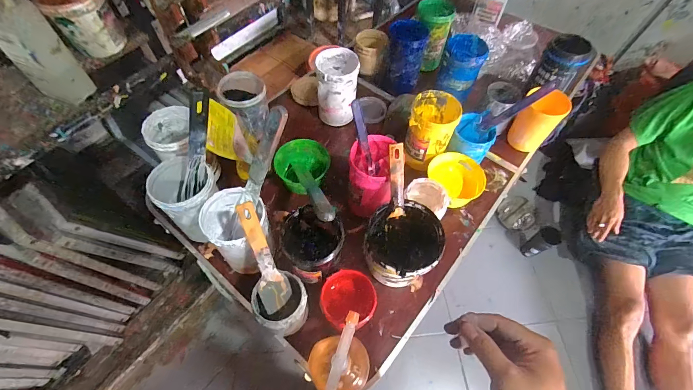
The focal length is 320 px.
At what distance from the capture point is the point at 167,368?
111.1 centimetres

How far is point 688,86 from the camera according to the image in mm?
1083

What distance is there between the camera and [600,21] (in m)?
1.675

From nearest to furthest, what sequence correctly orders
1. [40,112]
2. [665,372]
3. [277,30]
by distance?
[40,112]
[665,372]
[277,30]

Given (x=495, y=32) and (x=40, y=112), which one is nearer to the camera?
(x=40, y=112)

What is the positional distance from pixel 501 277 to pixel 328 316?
3.690 feet

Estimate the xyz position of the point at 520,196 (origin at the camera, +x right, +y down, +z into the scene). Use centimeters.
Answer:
(81.1, 0.6, 147.8)

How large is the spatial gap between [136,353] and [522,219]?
1.574 m

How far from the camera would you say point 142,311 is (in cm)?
106.8

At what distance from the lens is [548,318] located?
1.278m

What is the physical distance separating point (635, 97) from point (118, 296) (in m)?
2.275

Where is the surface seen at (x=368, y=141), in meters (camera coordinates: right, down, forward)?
(0.041, -0.098, 0.582)

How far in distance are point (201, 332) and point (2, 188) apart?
740 millimetres

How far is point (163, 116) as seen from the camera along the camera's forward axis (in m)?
0.600

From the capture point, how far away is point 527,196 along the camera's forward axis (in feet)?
4.923

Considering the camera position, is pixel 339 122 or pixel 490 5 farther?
pixel 490 5

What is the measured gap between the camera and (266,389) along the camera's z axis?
1103mm

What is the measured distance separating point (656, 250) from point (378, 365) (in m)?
1.280

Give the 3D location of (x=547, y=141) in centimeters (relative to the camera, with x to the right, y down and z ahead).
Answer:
(99.7, -26.3, 157.2)

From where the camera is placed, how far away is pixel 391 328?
55.1 centimetres

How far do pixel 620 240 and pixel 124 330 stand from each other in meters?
1.849

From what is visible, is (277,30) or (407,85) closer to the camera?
(407,85)

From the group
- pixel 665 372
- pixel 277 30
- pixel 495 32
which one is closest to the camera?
pixel 495 32
